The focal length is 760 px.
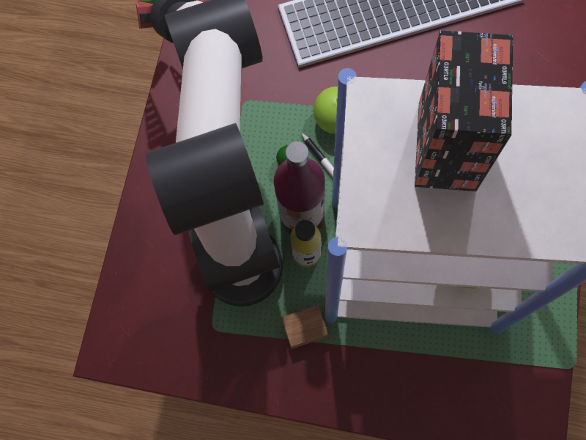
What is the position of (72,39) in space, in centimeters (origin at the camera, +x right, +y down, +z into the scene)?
(-65.5, -53.5, 226.3)

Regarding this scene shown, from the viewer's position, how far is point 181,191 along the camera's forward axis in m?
0.851

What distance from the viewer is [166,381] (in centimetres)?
123.3

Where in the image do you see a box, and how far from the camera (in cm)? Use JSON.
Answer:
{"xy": [464, 110], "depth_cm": 66.8}

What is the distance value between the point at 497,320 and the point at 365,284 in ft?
0.781

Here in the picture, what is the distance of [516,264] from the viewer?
3.094 ft

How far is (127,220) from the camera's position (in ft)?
4.304

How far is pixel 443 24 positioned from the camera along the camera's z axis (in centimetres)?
139.0

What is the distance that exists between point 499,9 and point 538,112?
0.637 m

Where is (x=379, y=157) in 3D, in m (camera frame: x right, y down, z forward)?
(0.093, -0.068, 0.825)

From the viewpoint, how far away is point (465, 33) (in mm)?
689

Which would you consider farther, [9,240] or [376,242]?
[9,240]

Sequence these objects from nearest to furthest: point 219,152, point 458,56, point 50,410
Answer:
point 458,56 → point 219,152 → point 50,410

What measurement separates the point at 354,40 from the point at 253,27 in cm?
38.3

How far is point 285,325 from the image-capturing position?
1224 mm

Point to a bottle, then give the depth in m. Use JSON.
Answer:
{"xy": [299, 188], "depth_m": 1.085}

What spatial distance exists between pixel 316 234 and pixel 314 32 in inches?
16.74

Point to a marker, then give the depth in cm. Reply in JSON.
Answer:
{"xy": [319, 154], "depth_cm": 131.8}

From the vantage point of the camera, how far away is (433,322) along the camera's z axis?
1.232m

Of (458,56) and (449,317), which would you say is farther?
(449,317)
